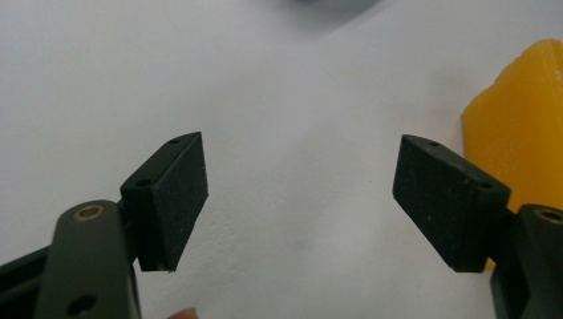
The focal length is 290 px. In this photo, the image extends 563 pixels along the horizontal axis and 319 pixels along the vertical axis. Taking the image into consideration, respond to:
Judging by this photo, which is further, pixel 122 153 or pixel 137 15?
pixel 137 15

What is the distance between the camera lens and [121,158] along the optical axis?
0.177 m

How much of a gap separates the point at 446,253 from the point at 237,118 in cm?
14.6

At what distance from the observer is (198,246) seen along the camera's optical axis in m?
0.158

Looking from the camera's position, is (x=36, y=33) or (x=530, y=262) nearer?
(x=530, y=262)

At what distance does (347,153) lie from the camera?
0.612ft

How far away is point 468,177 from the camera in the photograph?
0.075m

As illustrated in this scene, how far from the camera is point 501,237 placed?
72mm

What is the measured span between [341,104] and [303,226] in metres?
0.091

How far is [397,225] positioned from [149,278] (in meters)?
0.140

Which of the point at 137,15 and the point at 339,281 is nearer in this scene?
the point at 339,281

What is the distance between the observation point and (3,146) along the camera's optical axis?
17.6 cm

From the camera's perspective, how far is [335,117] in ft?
0.648

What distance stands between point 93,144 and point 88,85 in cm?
4.8

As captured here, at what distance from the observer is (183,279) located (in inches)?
5.91

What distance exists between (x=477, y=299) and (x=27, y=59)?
327 millimetres

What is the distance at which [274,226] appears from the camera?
0.539ft

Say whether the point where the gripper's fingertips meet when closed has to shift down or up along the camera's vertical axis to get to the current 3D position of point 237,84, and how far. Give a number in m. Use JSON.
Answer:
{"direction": "up", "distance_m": 0.049}

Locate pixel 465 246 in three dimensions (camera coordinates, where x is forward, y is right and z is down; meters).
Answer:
(0.077, 0.049, 0.023)

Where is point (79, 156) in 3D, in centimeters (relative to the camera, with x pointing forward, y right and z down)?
(17.6, -12.5, -0.2)

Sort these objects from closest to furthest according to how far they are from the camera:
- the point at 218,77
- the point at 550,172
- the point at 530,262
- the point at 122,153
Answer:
the point at 530,262 < the point at 550,172 < the point at 122,153 < the point at 218,77

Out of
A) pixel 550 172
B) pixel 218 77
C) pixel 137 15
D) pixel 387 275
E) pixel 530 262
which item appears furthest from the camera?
pixel 137 15

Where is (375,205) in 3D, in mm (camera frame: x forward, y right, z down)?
(173, 56, 27)

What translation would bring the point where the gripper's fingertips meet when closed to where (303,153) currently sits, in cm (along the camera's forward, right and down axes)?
(7.7, 0.9, 0.1)

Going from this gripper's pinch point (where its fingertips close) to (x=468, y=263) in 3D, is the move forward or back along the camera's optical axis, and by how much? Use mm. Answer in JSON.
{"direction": "back", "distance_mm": 29}

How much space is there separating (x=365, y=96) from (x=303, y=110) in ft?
0.155

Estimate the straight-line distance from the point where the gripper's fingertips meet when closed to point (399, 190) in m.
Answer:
0.042
